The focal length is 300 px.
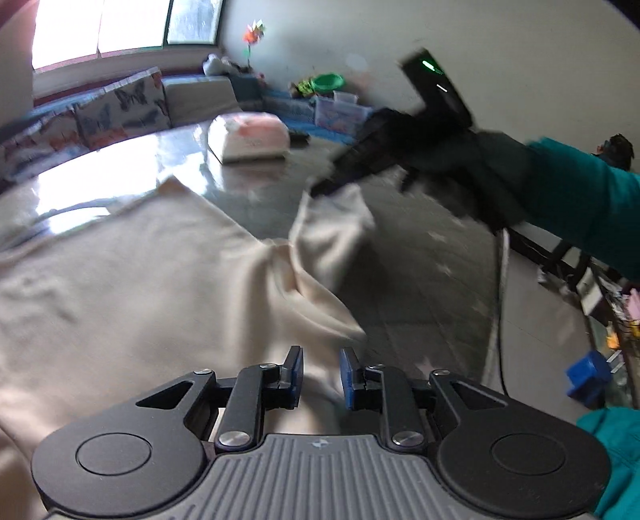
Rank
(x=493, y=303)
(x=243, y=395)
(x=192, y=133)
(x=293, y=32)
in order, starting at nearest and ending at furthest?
(x=243, y=395) → (x=493, y=303) → (x=192, y=133) → (x=293, y=32)

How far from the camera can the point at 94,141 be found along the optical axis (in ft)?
3.809

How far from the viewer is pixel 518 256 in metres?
1.937

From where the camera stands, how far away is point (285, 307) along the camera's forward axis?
0.204 metres

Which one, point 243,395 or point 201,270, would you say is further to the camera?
point 201,270

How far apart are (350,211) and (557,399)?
1.460 meters

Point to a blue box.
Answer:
(588,378)

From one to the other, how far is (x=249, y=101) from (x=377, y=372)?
8.532ft

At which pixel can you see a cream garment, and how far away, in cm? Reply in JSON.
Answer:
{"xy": [132, 288], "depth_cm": 19.7}

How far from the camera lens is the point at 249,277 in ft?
0.734

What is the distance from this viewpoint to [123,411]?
0.061 meters

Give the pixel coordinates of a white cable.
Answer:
[498, 300]

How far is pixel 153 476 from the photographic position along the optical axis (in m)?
0.043

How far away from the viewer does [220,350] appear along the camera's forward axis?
0.573 feet

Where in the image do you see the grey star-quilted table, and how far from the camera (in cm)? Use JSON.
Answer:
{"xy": [432, 280], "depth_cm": 27.7}

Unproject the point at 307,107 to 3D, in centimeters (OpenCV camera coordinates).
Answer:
(-10.6, -134.8, 201.2)

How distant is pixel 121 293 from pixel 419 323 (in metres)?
0.239

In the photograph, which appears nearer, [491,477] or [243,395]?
[491,477]

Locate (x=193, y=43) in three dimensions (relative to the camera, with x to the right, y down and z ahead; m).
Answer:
(-1.175, -2.183, 1.862)

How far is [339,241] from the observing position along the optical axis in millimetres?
262

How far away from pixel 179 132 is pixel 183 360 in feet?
1.874
